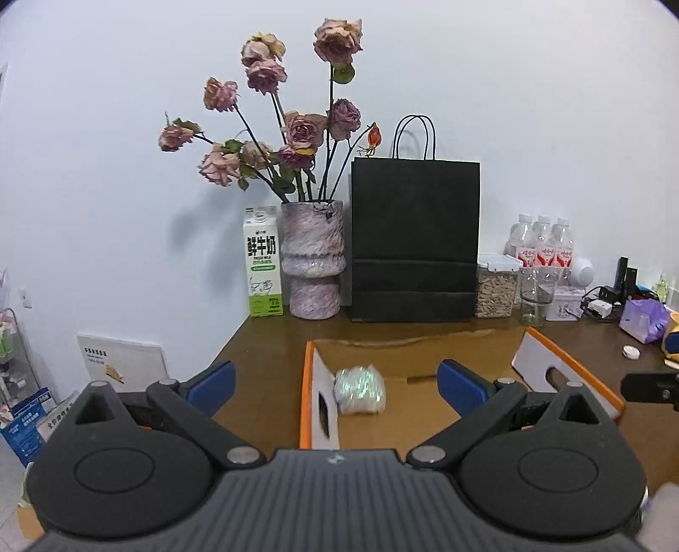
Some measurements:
[request] Need the farther of the spot at pixel (388, 52) and the spot at pixel (234, 265) from the camera.
[reply] spot at pixel (234, 265)
[request] distance from camera to the spot at pixel (375, 225) (cm)? Round it. Number only.
[reply] 61
[request] is the spot at pixel (179, 78) behind the spot at pixel (424, 539) depth-wise
(yes/no)
[reply] yes
[request] Please identify which of the spot at pixel (178, 343) and the spot at pixel (355, 27) is nearest the camera.
[reply] spot at pixel (355, 27)
